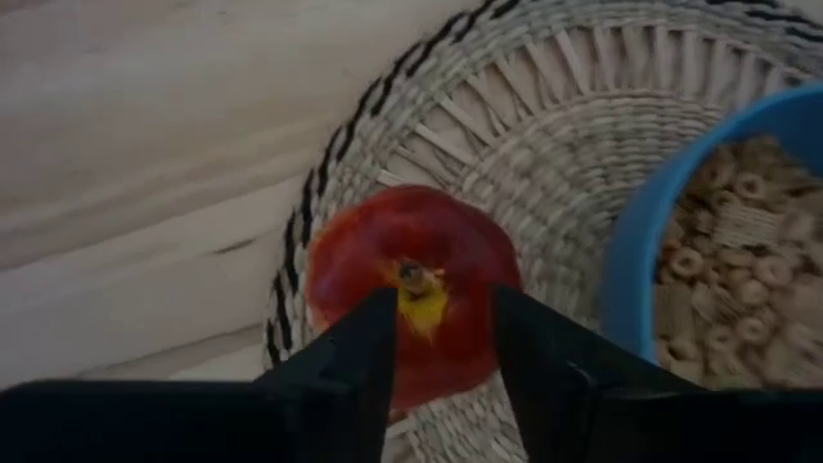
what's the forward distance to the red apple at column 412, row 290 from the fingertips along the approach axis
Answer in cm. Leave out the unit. 0.6
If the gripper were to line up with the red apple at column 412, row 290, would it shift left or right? left
